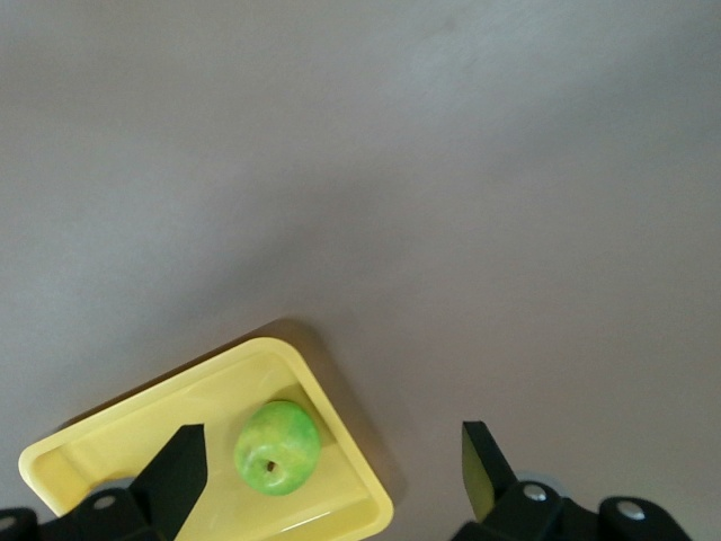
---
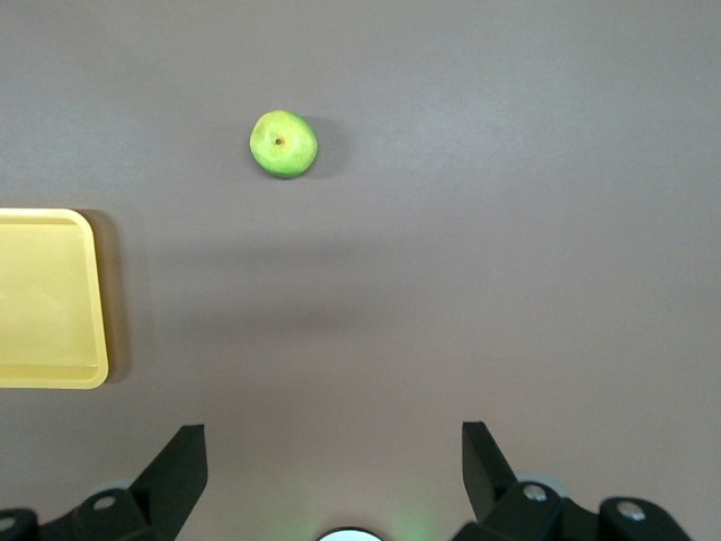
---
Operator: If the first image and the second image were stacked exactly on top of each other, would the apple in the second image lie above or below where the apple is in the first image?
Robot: Above.
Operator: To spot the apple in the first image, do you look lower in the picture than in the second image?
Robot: Yes.
